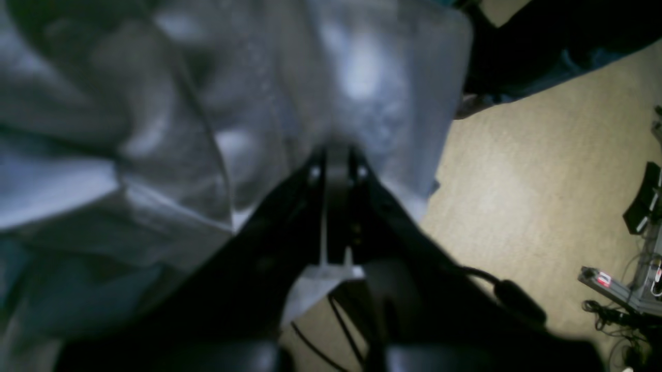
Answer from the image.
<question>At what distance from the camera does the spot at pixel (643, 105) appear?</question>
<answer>1232 mm.</answer>
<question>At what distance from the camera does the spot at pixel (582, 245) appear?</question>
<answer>1170 mm.</answer>
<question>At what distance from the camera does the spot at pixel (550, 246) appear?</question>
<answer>1136 mm.</answer>
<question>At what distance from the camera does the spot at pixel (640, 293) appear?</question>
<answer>1173 mm.</answer>
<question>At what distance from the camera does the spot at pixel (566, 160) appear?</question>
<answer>1147 mm.</answer>
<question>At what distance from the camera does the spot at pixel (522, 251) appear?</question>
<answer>1109 mm.</answer>
